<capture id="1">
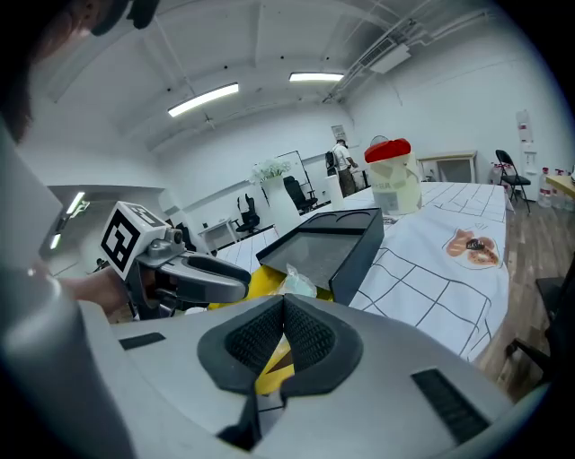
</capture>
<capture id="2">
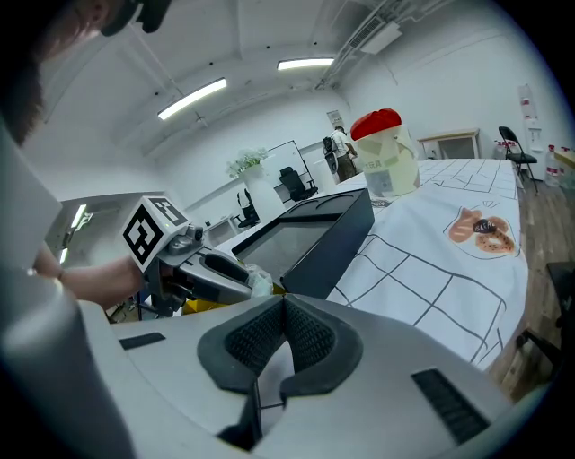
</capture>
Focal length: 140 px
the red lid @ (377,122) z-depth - 0.8 ft.
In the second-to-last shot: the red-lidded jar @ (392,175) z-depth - 1.1 ft.
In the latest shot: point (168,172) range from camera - 9.0 ft.
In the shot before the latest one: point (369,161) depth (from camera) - 1.3 ft.
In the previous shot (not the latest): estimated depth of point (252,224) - 10.8 ft.
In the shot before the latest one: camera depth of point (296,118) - 10.5 ft.
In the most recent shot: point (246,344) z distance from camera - 0.2 ft.
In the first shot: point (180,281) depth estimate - 0.4 ft.
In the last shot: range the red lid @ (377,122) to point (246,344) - 1.5 ft.
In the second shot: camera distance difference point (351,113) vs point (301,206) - 9.4 ft.
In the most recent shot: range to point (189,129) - 8.3 ft.
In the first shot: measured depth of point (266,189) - 1.4 ft.
